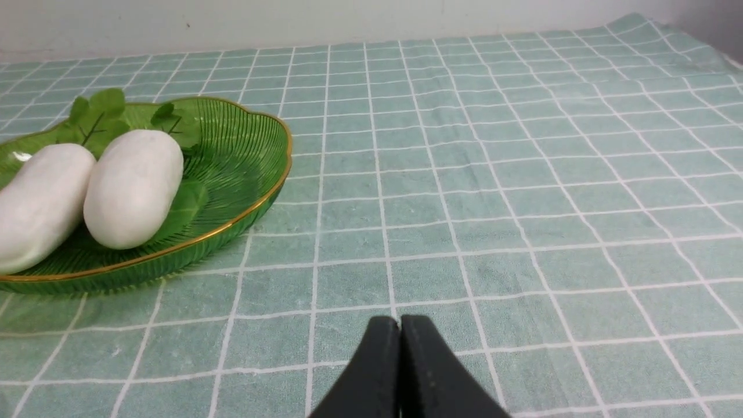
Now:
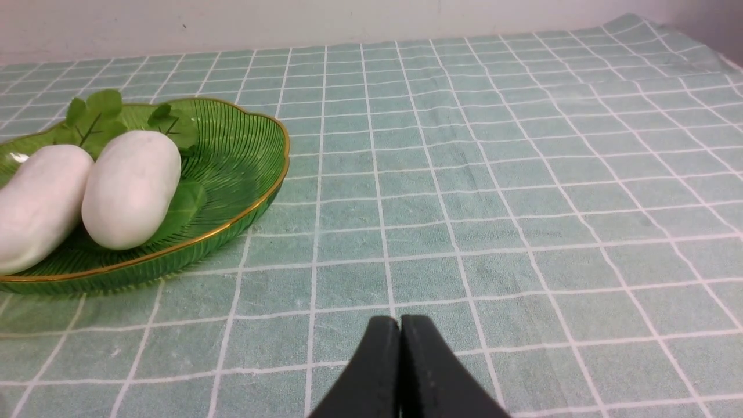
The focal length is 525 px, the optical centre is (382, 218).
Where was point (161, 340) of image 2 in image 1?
[161, 340]
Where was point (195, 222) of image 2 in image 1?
[196, 222]
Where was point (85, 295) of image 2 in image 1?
[86, 294]
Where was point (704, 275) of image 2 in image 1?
[706, 275]
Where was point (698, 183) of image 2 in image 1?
[700, 183]
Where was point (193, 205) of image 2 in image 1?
[194, 204]
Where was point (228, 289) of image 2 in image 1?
[229, 289]
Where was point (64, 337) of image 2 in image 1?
[64, 337]
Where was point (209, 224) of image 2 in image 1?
[210, 224]
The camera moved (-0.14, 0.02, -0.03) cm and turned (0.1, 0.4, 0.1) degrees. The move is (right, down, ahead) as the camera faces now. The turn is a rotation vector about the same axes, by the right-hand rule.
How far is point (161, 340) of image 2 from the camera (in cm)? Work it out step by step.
Same point in image 1: (161, 340)
Lens distortion: small
Corrected for the turn = (161, 340) rotated by (-0.1, -0.4, -0.1) degrees = (157, 342)
Disparity in x = 157 - 161 = -4 px, too small to triangulate
Depth ~ 30.6 cm
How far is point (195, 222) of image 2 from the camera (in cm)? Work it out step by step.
Same point in image 1: (196, 222)
Lens distortion: small
Corrected for the turn = (196, 222) rotated by (-0.1, -0.4, -0.1) degrees = (192, 223)
Disparity in x = 192 - 195 = -3 px, too small to triangulate
Depth ~ 39.9 cm
